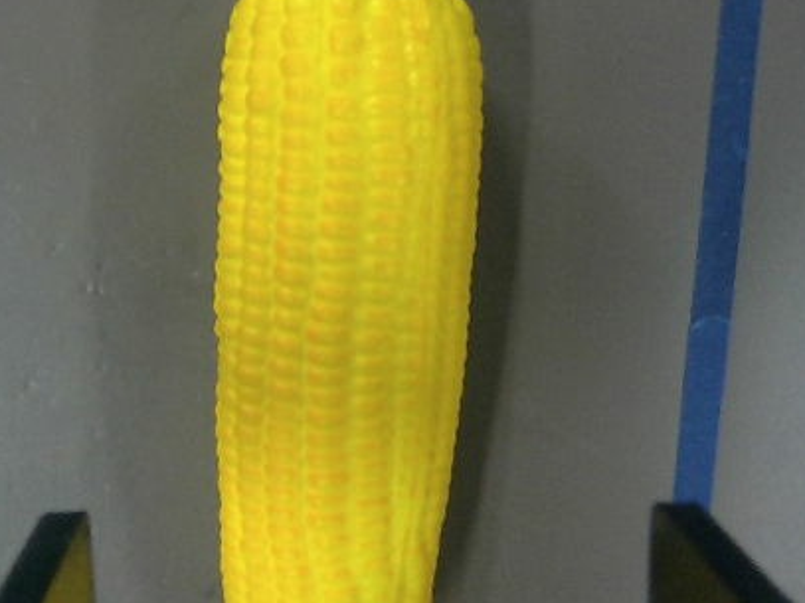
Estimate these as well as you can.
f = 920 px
Input: Please state the horizontal and vertical adjustment that aligns the gripper's axis with the corn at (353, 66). I need it in m.
Output: left 0.002 and up 0.080
Input: If the hand keeps moving straight where it points, how far until the fingertips are level with the corn, in m? Just the number.
Output: 0.008
